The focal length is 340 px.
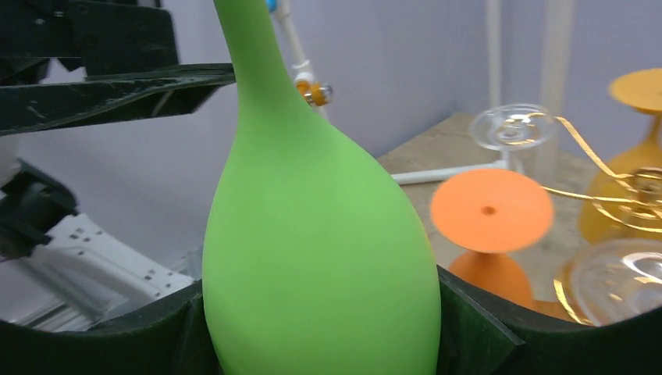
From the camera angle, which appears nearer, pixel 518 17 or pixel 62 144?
pixel 62 144

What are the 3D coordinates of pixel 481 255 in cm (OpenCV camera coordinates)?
(11.1, 4.9, 26.0)

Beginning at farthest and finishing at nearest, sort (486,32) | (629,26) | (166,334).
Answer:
(486,32) > (629,26) > (166,334)

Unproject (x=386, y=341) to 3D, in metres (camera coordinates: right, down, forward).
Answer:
(0.012, 0.035, 0.080)

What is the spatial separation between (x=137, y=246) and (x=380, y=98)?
2.163 feet

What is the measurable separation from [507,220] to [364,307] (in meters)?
0.172

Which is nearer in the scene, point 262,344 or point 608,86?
point 262,344

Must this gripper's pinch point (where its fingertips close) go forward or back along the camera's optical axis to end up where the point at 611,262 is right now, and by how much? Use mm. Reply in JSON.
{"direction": "forward", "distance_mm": 20}

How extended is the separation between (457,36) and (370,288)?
890mm

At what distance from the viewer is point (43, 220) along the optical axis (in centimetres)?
41.4

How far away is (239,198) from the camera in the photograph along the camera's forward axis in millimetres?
80

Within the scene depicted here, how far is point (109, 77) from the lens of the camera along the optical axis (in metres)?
0.161

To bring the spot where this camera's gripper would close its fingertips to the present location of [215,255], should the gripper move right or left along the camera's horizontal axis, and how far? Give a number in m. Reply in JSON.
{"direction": "left", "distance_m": 0.028}

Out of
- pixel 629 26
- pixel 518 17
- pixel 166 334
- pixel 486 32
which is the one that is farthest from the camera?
pixel 486 32

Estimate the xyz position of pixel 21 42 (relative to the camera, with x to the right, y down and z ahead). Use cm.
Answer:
(-16.1, -7.6, 17.1)

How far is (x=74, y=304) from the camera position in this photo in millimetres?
696

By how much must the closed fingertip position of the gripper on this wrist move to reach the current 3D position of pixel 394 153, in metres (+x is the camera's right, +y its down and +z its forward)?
(0.151, -0.127, 0.737)

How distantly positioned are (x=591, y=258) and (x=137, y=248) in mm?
812

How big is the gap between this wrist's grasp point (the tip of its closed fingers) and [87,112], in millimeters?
135

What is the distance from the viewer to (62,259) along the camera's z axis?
42.9 centimetres

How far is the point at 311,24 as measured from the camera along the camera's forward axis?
689 millimetres

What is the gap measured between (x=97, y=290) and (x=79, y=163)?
28.0 centimetres

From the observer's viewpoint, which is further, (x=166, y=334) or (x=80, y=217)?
(x=80, y=217)

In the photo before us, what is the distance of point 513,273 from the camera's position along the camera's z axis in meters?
0.256

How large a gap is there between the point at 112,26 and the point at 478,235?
245 mm

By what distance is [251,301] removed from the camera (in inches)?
3.05

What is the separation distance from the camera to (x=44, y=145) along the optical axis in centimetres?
58.0
